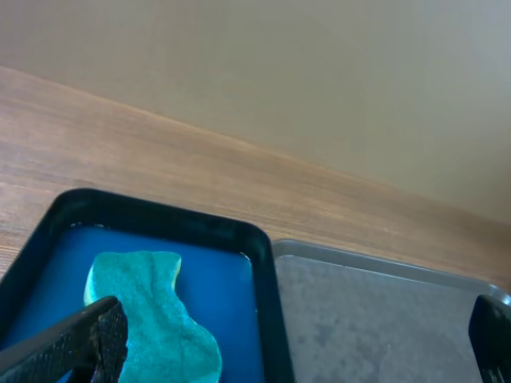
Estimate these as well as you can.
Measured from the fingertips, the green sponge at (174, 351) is 168 millimeters away.
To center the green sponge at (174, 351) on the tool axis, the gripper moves 81 millimeters to the left and 120 millimeters down.
